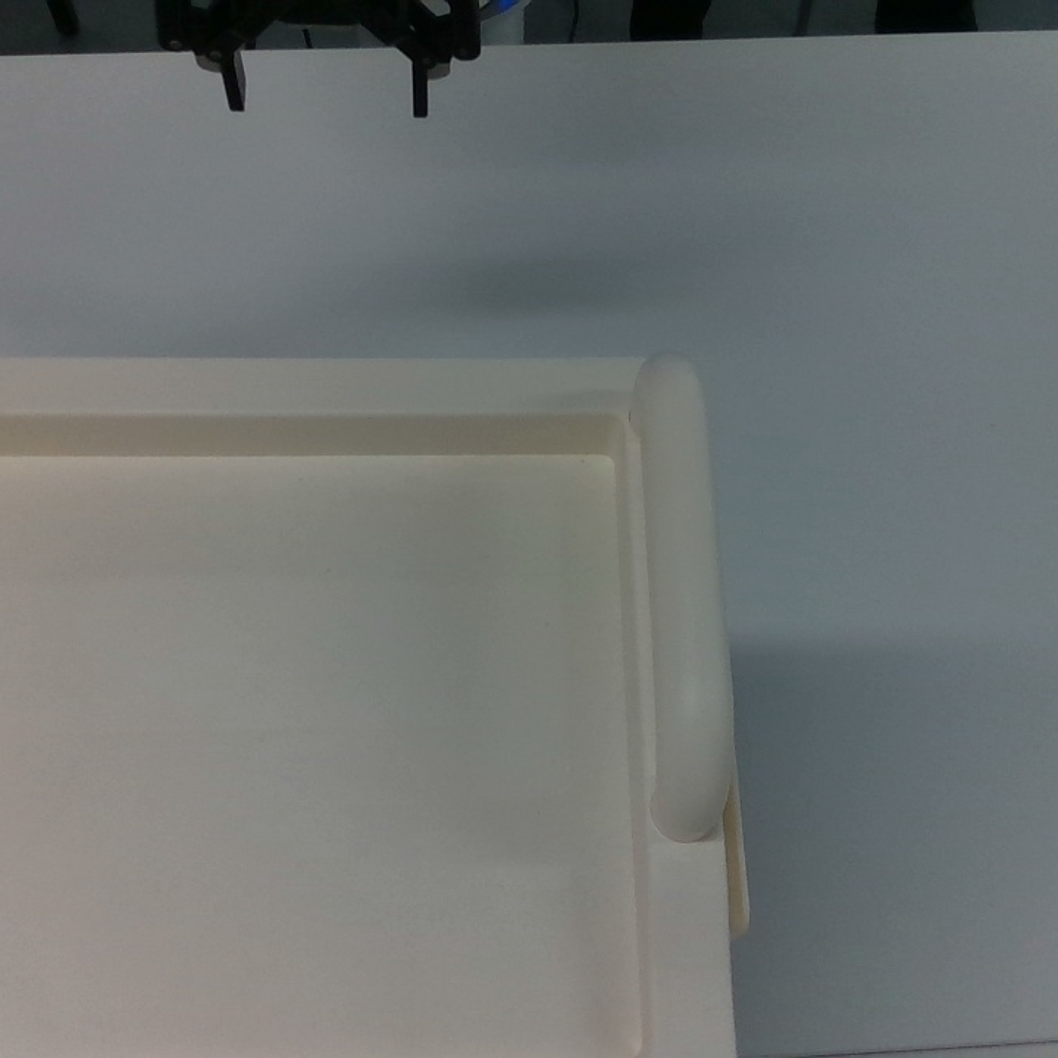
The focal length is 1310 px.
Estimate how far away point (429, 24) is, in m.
0.638
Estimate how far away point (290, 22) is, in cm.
61.6
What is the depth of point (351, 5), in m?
0.595
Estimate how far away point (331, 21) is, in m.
0.615
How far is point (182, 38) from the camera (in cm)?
62.1
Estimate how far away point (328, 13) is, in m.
0.611
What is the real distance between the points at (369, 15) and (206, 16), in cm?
8.5
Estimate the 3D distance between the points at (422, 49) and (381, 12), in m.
0.032
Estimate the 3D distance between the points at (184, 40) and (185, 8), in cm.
2.1
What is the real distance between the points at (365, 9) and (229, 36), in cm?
7.0
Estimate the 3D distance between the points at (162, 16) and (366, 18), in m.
0.095
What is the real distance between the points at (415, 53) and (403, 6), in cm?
2.2
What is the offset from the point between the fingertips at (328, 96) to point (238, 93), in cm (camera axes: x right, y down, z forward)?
-4.2, 0.4, -1.7
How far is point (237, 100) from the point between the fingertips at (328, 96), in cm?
4.7
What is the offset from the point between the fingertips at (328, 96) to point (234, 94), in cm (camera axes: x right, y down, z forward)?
-4.4, 0.5, -1.9
